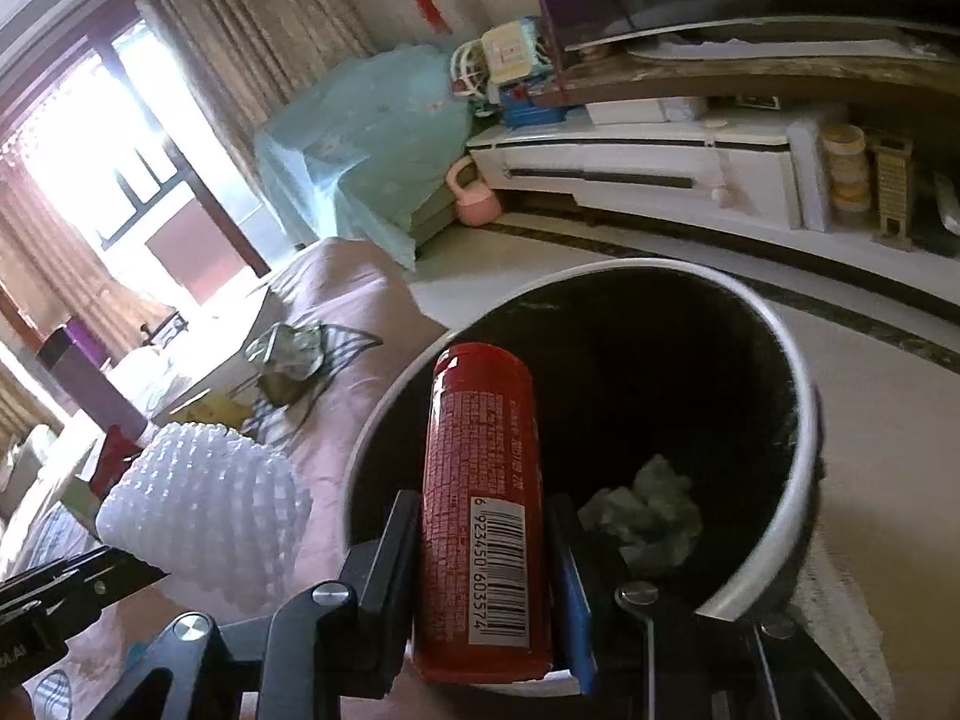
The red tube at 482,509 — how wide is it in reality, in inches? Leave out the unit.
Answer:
1.1
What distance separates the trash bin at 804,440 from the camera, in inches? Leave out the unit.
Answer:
4.6
